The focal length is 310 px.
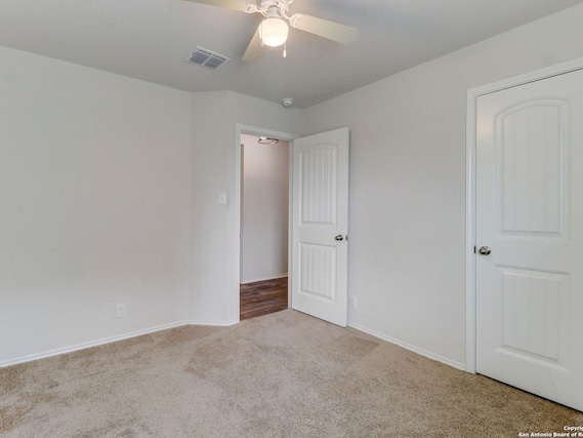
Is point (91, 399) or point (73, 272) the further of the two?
point (73, 272)

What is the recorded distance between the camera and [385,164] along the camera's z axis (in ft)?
9.41

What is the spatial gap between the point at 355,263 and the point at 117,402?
221cm

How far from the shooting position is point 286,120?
3602 millimetres

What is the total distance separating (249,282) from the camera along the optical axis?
5069 mm

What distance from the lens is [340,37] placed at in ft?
5.64

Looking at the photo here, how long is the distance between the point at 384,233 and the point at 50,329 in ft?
9.50

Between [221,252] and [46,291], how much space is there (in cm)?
145

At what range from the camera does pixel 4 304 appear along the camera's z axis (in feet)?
7.32

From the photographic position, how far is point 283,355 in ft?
8.25

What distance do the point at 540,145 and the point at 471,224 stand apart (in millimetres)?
628

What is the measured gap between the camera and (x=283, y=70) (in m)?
2.66

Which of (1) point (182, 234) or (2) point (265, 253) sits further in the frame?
(2) point (265, 253)

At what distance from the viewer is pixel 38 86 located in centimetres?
234

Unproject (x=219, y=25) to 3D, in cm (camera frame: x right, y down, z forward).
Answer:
(-46, -124, 199)

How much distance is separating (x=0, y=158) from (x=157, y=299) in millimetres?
1657

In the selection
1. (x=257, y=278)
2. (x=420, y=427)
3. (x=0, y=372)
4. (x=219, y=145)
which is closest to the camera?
(x=420, y=427)

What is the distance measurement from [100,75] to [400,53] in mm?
2460

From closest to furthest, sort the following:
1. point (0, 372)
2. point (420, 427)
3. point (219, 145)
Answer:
point (420, 427) < point (0, 372) < point (219, 145)

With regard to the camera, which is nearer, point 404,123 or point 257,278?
point 404,123

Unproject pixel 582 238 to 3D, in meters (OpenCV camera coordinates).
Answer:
(1.67, 0.11, 1.88)

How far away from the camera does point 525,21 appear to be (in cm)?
202

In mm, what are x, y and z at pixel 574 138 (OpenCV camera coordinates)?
(1638, -464, 1892)
